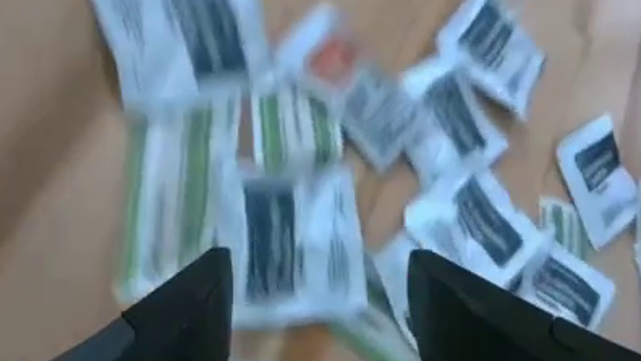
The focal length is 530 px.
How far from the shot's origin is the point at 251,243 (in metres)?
0.17

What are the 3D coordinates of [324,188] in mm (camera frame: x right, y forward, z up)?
(1, 186, -3)

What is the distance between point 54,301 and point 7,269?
0.01m

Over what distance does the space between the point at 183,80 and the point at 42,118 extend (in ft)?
0.14

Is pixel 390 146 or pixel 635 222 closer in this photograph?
pixel 390 146

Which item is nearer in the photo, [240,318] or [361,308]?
[240,318]

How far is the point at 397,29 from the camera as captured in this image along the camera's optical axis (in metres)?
0.22

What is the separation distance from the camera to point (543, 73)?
27.0cm

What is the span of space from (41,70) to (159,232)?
0.06 metres

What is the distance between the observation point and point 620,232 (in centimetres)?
27.8

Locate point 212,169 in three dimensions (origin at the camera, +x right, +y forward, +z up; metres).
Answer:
(-0.035, 0.165, 0.004)

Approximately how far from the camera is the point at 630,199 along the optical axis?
0.29 meters

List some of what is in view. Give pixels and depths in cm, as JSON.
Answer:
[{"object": "packets", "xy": [277, 214], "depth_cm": 17.4}]

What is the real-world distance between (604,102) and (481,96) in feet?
0.32

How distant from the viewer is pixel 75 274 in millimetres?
142

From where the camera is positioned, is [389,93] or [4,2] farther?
[389,93]

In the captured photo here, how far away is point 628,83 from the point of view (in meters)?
0.31

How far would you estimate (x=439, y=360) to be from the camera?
9.1 cm
